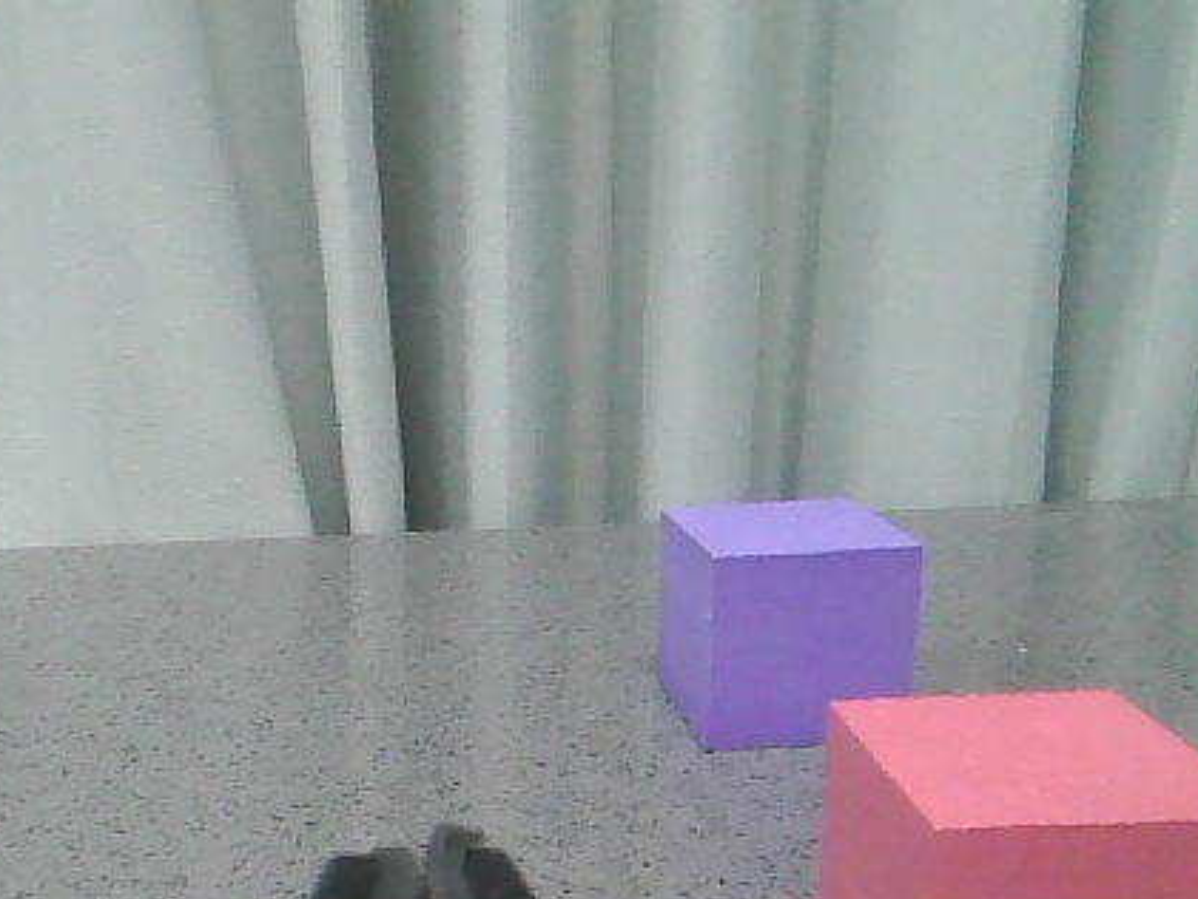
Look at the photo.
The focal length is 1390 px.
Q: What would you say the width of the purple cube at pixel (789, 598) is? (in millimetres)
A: I'd say 78mm.
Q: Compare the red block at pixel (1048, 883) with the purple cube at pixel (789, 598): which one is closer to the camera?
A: That's the red block.
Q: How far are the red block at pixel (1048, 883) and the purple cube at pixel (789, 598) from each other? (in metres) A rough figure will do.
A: 0.17m or so.
